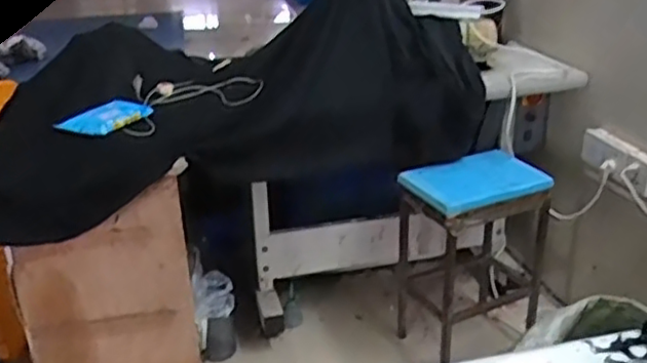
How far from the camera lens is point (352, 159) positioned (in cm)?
181.6

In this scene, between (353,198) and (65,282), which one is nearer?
(65,282)

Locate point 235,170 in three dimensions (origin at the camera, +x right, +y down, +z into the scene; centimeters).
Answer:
(-23.4, -2.9, 177.4)

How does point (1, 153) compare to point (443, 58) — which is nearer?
point (1, 153)

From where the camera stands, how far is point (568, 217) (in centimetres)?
178.7

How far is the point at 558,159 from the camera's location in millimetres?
1815

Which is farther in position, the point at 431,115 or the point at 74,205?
the point at 431,115

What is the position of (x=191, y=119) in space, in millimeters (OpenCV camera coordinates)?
(-337, -159, 1699)

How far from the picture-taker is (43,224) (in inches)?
53.29

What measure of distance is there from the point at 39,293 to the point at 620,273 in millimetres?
1505

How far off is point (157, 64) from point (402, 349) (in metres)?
1.032

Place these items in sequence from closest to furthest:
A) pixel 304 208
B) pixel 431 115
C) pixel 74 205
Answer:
pixel 74 205, pixel 431 115, pixel 304 208

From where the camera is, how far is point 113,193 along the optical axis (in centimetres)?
142.5

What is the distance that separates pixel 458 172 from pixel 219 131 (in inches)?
24.53

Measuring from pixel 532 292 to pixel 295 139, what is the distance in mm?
736

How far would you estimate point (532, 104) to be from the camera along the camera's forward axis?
1.843 meters

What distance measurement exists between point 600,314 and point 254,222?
102.0 cm

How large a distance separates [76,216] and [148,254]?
0.767 feet

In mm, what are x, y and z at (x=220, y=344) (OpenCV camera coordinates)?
(-287, 453, 1853)

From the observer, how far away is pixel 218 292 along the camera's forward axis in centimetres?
173.3

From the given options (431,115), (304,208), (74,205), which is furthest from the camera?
(304,208)

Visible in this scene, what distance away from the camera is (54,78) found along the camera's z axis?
1.584 m

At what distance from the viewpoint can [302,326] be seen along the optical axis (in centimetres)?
189.0
